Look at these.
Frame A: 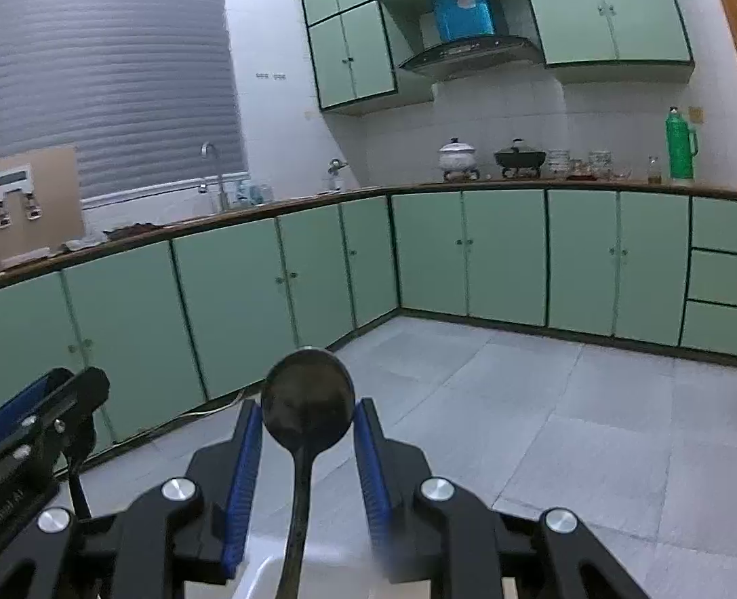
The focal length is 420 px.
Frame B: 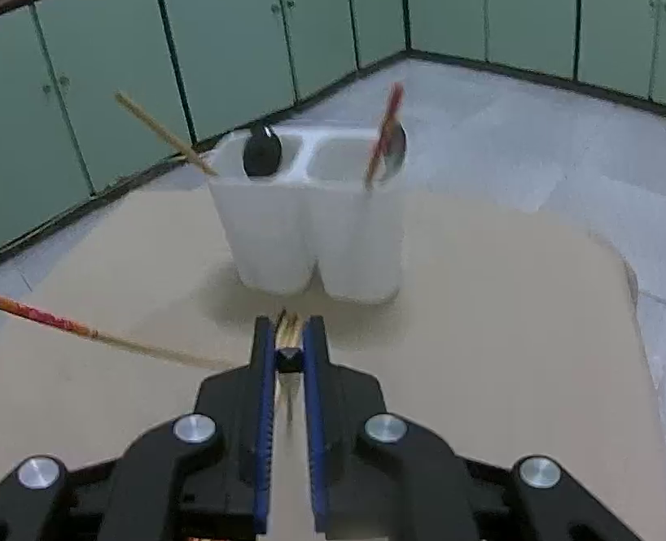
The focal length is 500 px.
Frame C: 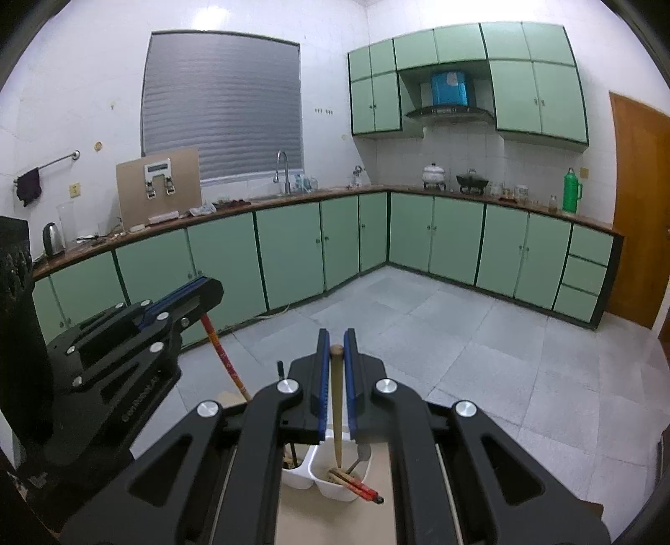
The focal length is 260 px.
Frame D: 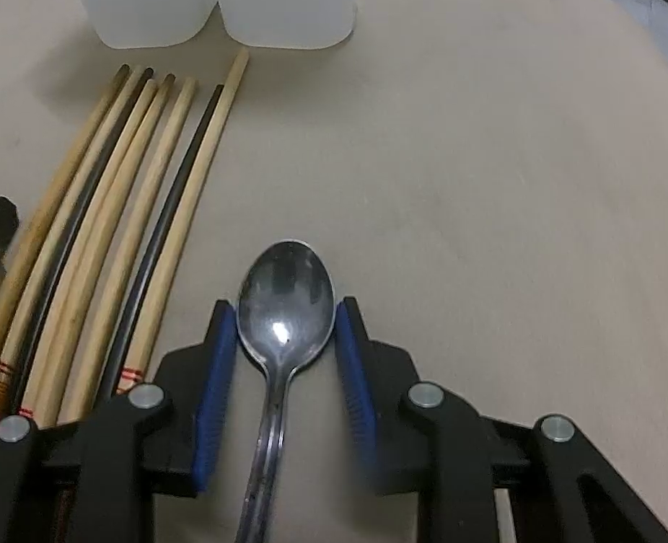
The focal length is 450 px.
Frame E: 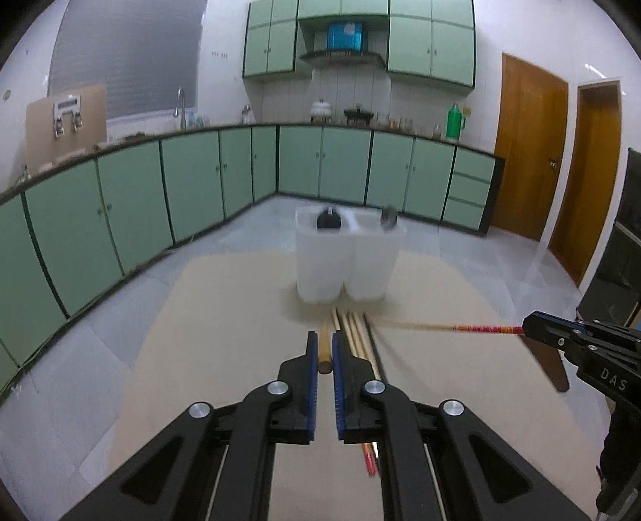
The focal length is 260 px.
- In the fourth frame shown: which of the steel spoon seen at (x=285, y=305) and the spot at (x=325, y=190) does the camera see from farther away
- the spot at (x=325, y=190)
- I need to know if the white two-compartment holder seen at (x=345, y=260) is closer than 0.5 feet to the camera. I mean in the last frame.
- no
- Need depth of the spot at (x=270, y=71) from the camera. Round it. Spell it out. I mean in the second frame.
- six feet
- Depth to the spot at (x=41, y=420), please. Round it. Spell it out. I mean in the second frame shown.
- one foot
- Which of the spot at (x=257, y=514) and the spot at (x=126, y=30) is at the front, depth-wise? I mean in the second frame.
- the spot at (x=257, y=514)
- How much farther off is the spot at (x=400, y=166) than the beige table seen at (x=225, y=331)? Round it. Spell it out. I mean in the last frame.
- six feet
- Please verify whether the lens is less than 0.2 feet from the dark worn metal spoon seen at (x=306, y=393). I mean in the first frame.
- no
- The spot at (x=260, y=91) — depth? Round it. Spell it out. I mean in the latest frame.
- eight feet
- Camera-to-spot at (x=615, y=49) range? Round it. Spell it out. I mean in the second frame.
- six feet
